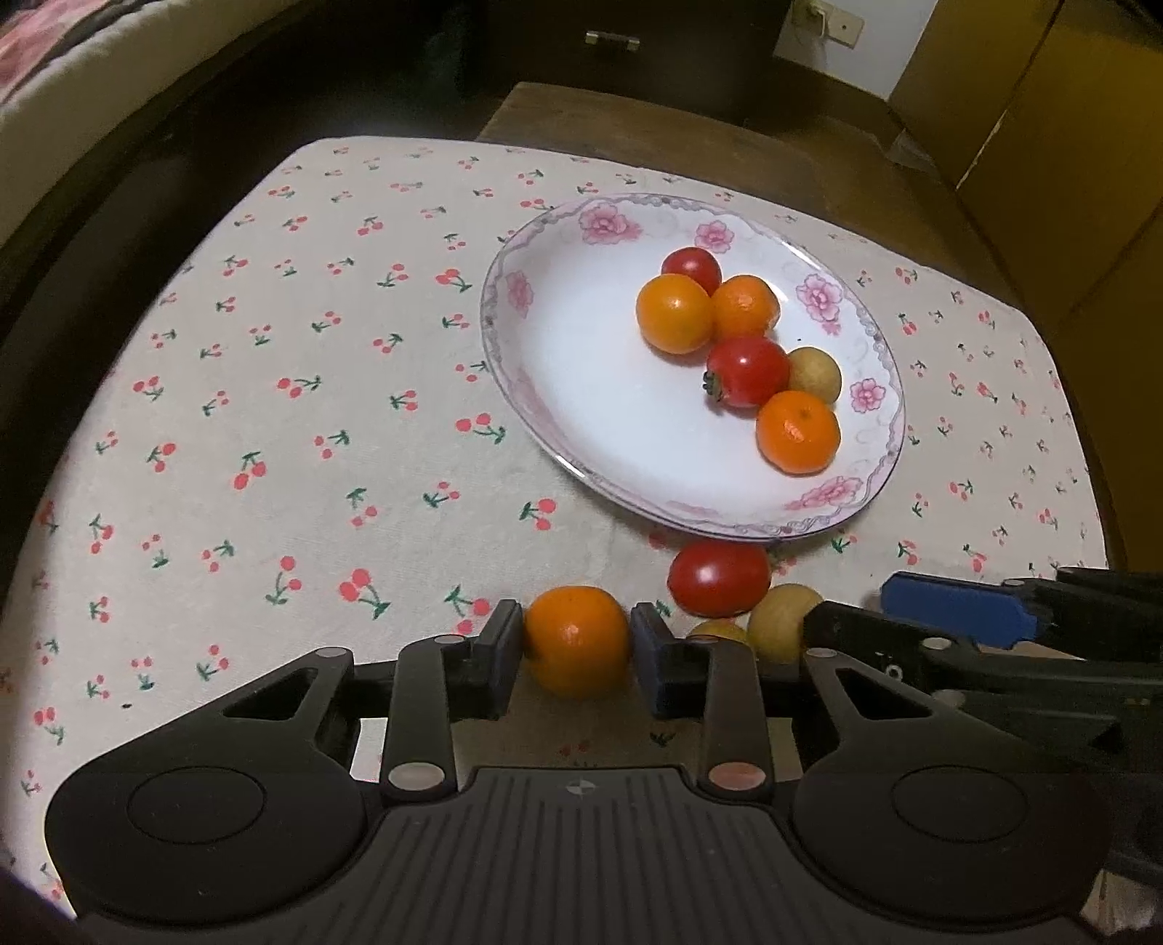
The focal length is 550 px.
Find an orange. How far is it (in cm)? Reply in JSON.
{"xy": [576, 640], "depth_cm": 14.0}
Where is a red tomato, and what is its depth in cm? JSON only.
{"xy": [718, 578], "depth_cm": 17.4}
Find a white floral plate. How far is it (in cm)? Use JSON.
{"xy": [582, 408], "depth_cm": 21.1}
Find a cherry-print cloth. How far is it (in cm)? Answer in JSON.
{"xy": [291, 437], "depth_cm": 19.3}
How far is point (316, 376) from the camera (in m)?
0.207
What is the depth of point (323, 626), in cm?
16.6
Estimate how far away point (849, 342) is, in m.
0.235
